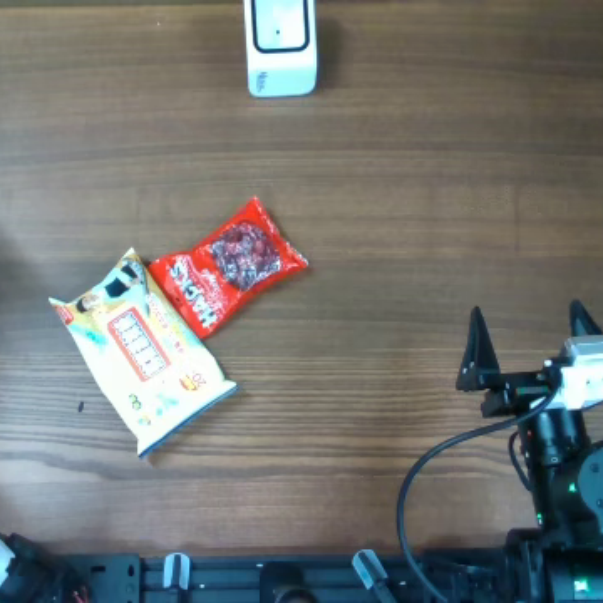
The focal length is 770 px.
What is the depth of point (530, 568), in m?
0.644
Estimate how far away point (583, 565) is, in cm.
63.6
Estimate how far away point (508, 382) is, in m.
0.678
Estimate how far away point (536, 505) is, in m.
0.674
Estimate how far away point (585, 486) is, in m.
0.586
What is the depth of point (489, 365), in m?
0.685
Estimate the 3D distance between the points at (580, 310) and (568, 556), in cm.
22.8
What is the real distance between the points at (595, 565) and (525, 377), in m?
0.164
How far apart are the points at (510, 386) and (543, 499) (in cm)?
10.2
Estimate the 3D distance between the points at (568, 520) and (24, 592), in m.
0.479
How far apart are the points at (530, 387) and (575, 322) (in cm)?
10.8
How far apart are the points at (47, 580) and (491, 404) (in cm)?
45.6
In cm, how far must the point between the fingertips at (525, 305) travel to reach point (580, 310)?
5.0
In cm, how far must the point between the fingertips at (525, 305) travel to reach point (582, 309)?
5.2
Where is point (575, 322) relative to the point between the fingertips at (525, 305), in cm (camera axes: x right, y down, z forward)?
4.9, 1.6, 0.0
